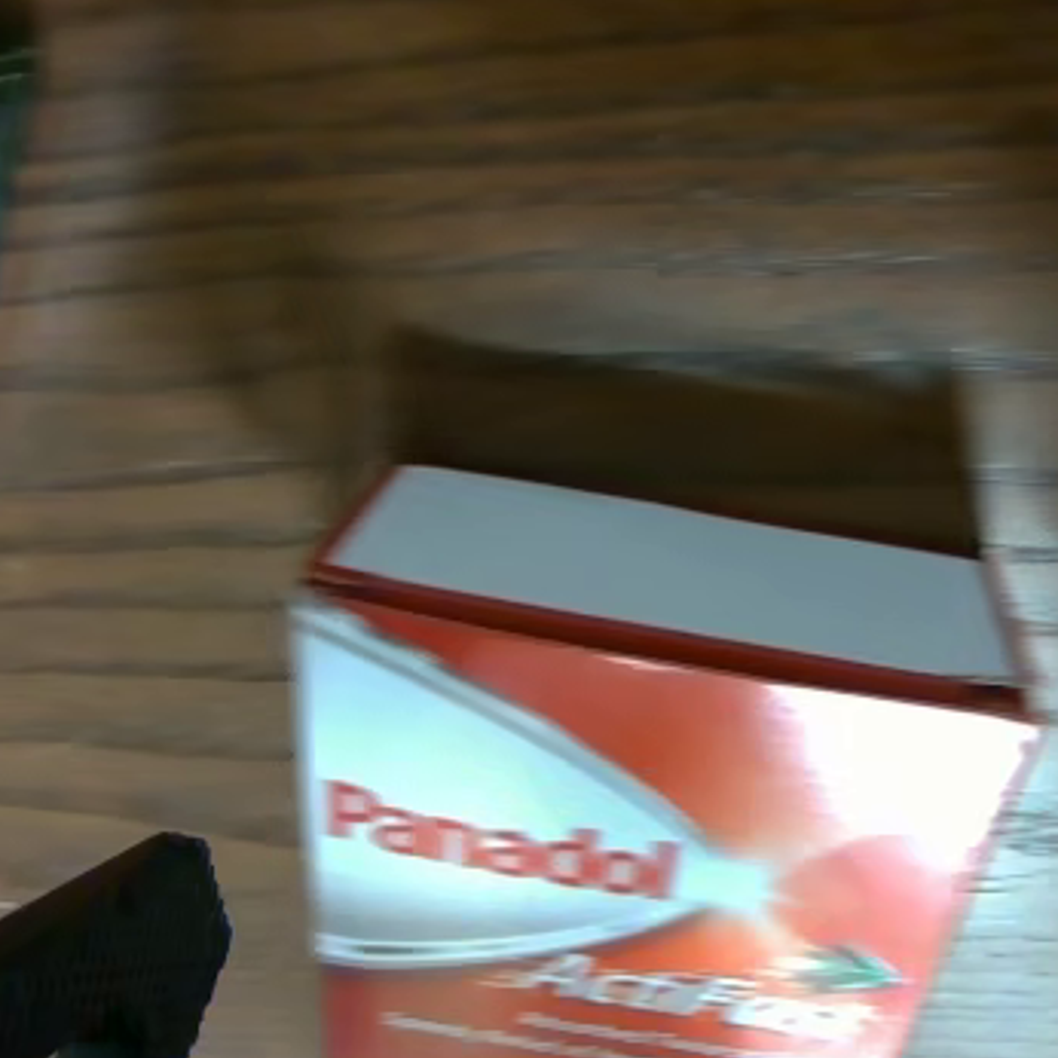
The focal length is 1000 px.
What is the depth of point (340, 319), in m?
0.108
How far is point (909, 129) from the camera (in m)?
0.093
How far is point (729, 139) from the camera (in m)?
0.095
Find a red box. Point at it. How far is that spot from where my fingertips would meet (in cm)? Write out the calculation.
Where the fingertips would meet: at (655, 883), depth ~ 9.5 cm
Red box: at (668, 732), depth ~ 9.5 cm
Forward = object depth - fingertip depth = 9.5 - 9.5 = 0.0 cm
Right of the fingertips ~ 0.1 cm
Down from the fingertips ~ -1.5 cm
Total distance = sqrt(forward**2 + right**2 + down**2) = sqrt(0.0**2 + 0.1**2 + (-1.5)**2) = 1.5 cm
